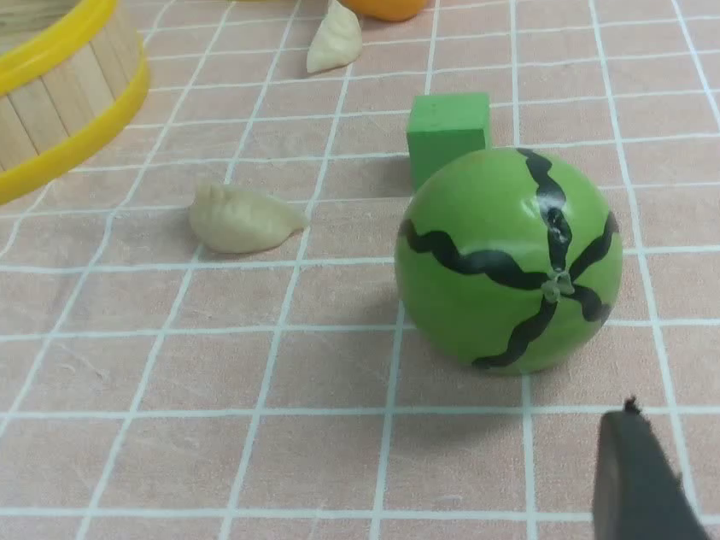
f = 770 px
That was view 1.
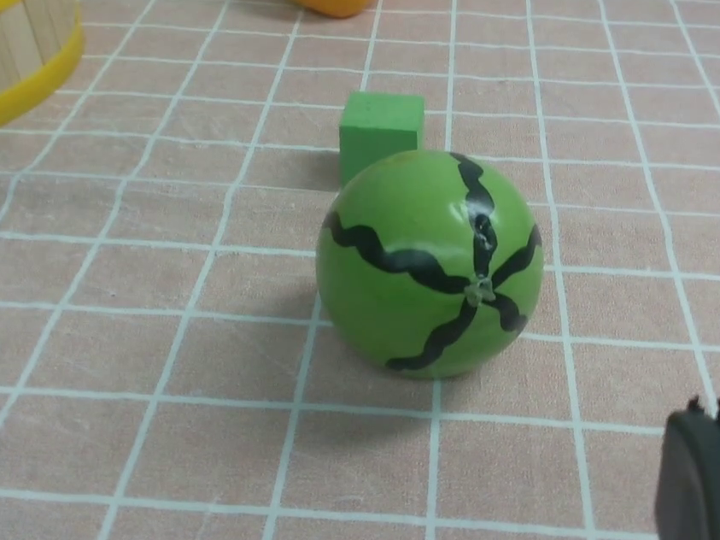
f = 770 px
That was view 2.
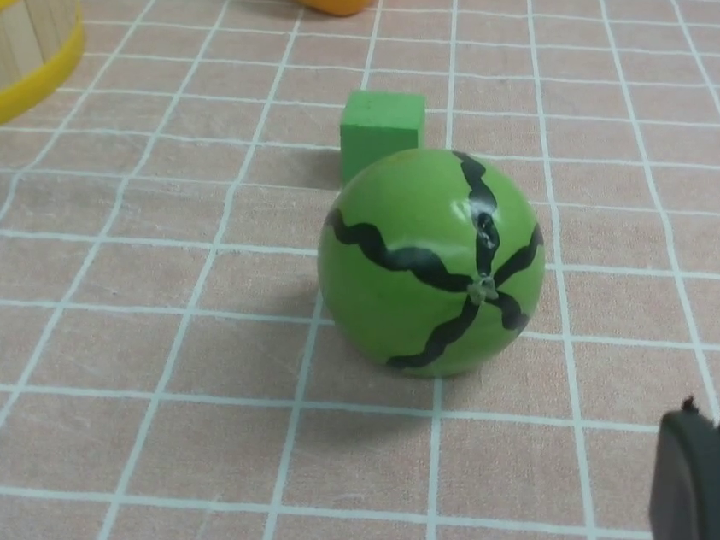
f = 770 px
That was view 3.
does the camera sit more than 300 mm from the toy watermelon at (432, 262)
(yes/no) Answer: No.
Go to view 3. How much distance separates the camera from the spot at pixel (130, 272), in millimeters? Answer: ~325 mm.
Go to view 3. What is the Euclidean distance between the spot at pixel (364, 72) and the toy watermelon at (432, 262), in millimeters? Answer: ~249 mm.
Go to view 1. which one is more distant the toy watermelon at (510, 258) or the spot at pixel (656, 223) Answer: The spot at pixel (656, 223).
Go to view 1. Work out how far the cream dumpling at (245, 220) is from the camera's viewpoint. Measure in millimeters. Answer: ~346 mm.
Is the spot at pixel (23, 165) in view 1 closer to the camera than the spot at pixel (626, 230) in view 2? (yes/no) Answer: No.
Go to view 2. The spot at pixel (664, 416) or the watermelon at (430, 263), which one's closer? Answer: The watermelon at (430, 263).
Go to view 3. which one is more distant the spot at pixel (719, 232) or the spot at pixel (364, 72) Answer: The spot at pixel (364, 72).
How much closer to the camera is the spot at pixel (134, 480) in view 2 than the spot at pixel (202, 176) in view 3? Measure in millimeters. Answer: 123 mm.
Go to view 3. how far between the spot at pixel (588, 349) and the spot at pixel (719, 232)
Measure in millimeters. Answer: ~100 mm.
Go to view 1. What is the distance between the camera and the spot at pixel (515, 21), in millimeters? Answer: ~482 mm.
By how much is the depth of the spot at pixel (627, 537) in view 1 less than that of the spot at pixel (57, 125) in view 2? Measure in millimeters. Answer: 329 mm.
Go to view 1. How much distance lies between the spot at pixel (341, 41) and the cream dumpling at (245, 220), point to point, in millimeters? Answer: ~178 mm.
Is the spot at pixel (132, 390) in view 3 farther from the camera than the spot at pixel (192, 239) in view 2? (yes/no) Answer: No.
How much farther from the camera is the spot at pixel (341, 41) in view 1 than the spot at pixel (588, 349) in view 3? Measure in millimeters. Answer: 186 mm.
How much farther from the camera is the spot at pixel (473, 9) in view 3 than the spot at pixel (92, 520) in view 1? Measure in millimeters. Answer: 244 mm.
